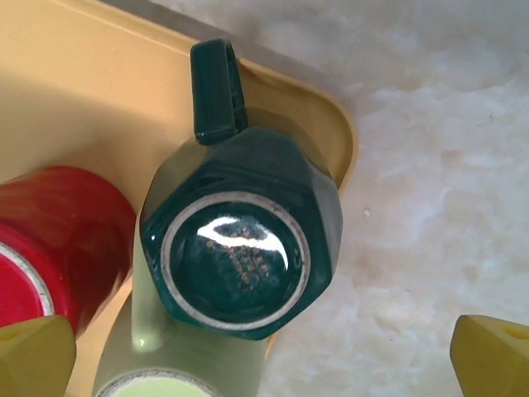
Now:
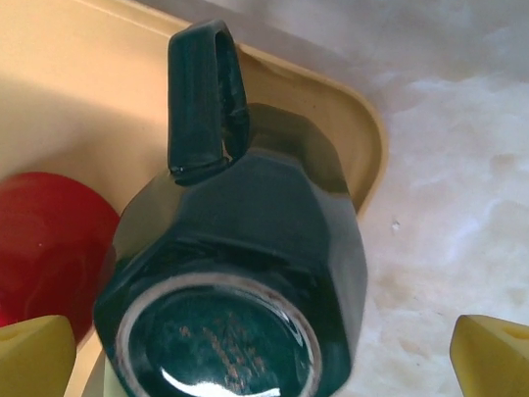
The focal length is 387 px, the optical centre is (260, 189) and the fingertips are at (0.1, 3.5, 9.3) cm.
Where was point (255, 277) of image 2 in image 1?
[264, 194]
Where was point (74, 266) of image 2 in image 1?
[99, 240]
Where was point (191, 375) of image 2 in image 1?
[213, 283]
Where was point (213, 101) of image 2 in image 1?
[226, 91]
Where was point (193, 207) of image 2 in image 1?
[217, 153]
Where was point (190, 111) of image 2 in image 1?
[209, 97]
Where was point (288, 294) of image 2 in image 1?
[286, 207]
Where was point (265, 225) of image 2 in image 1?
[269, 164]
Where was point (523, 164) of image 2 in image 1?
[466, 158]
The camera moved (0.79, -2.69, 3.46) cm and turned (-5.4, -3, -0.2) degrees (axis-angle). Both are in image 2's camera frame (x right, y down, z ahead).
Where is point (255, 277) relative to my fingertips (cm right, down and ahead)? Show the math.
Same point in image 1: (264, 194)
Lens distortion: small
Corrected for the turn = (264, 194) rotated by (5.4, 3, 0.2) degrees = (284, 157)
Disparity in y = 157 - 277 = -120 px
Pixels from centre = 157 - 189 = -32 px
Depth = (focal length · move down - pixels from centre · move ahead) / disparity = (387 · (-2.69) - (-32) · 3.46) / (-120) = (-1041.03 - (-110.72)) / (-120) = -930.31 / (-120) = 7.8 cm
Right of the camera = (x - centre x) · depth / focal length = (255 - 260) · 7.8 / 387 = -0.1 cm
Down from the camera = (y - centre y) · depth / focal length = (277 - 189) · 7.8 / 387 = 1.8 cm
From the fingertips = (right, down, depth) - fingertips = (-0.1, 1.8, 7.8) - (0.1, 3.5, 9.3) = (-0.2, -1.7, -1.5) cm
Would closing now pinch that exact spot? no
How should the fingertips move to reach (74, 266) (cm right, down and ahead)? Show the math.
Same point in image 1: (99, 240)
Lens distortion: small
Corrected for the turn = (99, 240) rotated by (5.4, 3, 0.2) degrees = (123, 202)
Disparity in y = 202 - 266 = -64 px
Pixels from centre = 202 - 189 = 13 px
Depth = (focal length · move down - pixels from centre · move ahead) / disparity = (387 · (-2.69) - 13 · 3.46) / (-64) = (-1041.03 - 44.98) / (-64) = -1086.01 / (-64) = 17.0 cm
Right of the camera = (x - centre x) · depth / focal length = (74 - 260) · 17.0 / 387 = -8.2 cm
Down from the camera = (y - centre y) · depth / focal length = (266 - 189) · 17.0 / 387 = 3.4 cm
From the fingertips = (right, down, depth) - fingertips = (-8.2, 3.4, 17.0) - (0.1, 3.5, 9.3) = (-8.3, -0.1, 7.7) cm
Would closing now pinch that exact spot? no
